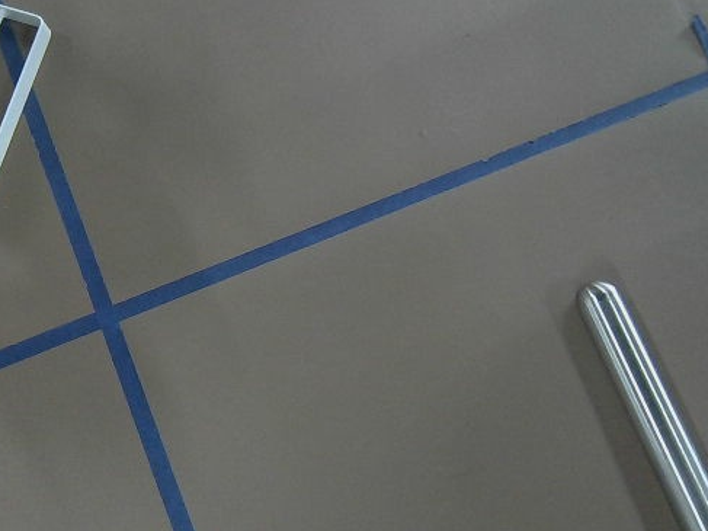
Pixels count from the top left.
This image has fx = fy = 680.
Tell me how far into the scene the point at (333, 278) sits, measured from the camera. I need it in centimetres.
38.1cm

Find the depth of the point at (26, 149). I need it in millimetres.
376mm

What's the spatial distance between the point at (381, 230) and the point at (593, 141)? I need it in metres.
0.141m

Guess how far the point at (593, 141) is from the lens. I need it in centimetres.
40.9cm

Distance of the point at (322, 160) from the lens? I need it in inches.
15.4in

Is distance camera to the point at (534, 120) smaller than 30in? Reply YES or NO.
YES

